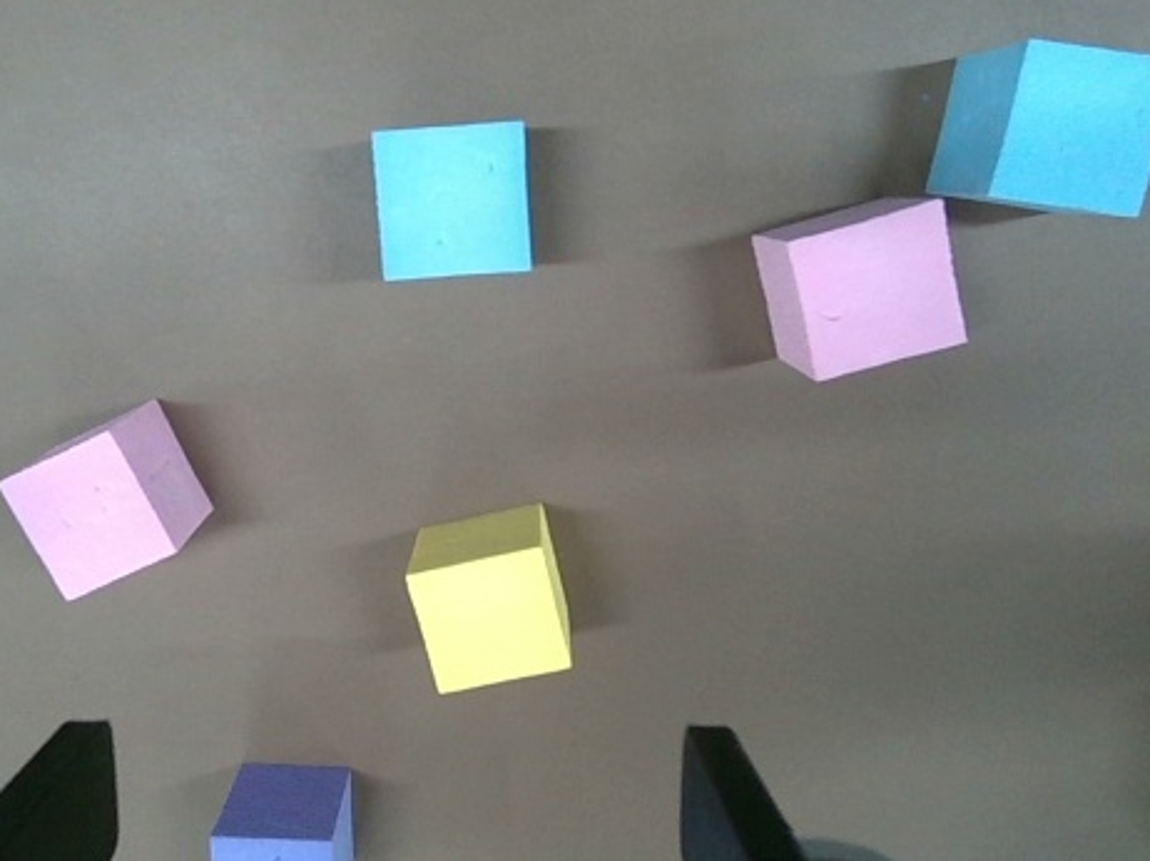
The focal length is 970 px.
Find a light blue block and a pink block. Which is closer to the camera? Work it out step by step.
Light blue block: at (1051, 120), depth ≈ 36.7 cm
Pink block: at (110, 503), depth ≈ 42.8 cm
Compare the depths: 36.7 < 42.8
Closer: light blue block
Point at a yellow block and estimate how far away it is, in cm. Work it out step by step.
Position in the image: (481, 573)
Edges: (470, 518), (504, 681)
Span in the image = √((504 − 470)² + (681 − 518)²) = 167 px
Real span ≈ 7.9 cm
Depth = focal length × real span ÷ span in the image = 970 × 7.9 ÷ 167 = 45.9 cm
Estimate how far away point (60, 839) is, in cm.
13.1
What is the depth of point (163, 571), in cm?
49.8
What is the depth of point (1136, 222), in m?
0.43
